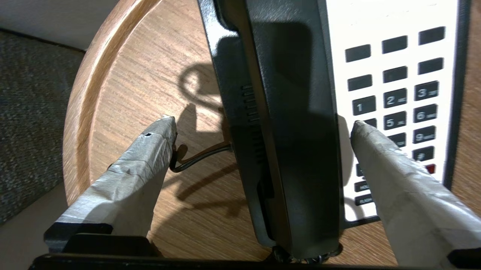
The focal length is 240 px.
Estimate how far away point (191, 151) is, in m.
0.200
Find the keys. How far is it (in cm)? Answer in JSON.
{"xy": [398, 97], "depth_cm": 13.1}
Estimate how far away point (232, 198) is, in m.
0.212
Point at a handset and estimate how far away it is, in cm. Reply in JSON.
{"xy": [297, 131], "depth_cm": 12.3}
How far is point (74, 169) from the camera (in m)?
0.192
